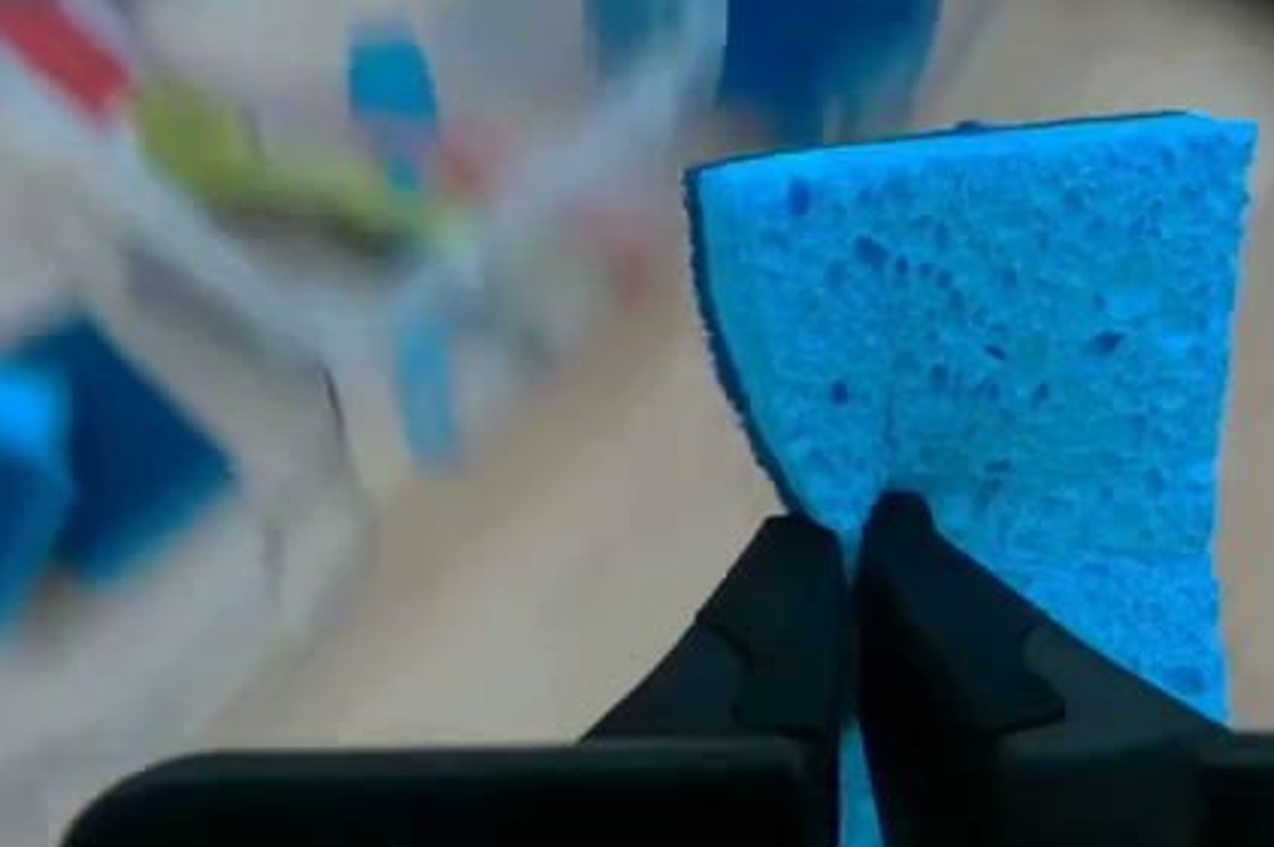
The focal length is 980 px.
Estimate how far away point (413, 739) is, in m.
0.343
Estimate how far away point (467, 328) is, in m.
0.415
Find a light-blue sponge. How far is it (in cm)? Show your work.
Location: (963, 282)
Endpoints: (728, 390), (1218, 416)
Size in pixels = √((1218 − 728)² + (416 − 390)²) = 491 px
True size ≈ 5.3 cm
Depth = focal length × true size ÷ size in pixels = 980 × 5.3 ÷ 491 = 10.6 cm
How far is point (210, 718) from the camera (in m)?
0.338
